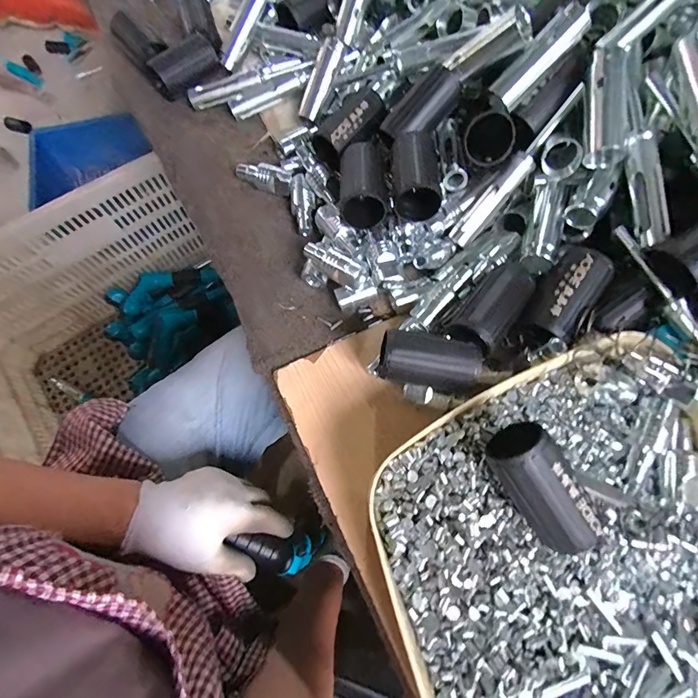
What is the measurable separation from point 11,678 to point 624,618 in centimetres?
30.8

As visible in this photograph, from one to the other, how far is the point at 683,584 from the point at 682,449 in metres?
0.079

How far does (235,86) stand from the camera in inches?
14.23

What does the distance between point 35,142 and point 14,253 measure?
409 mm

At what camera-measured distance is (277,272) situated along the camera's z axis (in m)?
0.317

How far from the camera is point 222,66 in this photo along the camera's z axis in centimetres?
38.4

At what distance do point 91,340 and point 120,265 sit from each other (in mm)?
197

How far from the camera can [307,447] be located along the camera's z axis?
0.269 meters

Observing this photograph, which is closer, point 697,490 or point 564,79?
point 697,490

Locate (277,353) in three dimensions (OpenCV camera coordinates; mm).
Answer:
(-55, 4, 294)

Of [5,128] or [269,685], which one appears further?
[5,128]

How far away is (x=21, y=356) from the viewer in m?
0.827

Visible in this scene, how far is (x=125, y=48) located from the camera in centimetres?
39.4

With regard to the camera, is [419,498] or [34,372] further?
[34,372]

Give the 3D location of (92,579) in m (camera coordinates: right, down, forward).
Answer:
(-0.157, 0.142, 0.234)

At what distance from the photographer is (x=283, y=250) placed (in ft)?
1.073

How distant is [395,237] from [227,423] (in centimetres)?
27.8

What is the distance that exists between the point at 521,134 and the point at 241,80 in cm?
25.9

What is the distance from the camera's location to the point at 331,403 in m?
0.279

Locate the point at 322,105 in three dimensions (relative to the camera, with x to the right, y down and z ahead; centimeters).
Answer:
(-2.5, -22.7, 35.6)

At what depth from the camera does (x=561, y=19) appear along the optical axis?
0.253 metres

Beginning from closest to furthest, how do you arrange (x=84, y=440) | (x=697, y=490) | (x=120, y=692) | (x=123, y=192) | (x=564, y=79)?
(x=120, y=692), (x=697, y=490), (x=564, y=79), (x=84, y=440), (x=123, y=192)

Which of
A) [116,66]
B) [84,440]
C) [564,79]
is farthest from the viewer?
[116,66]
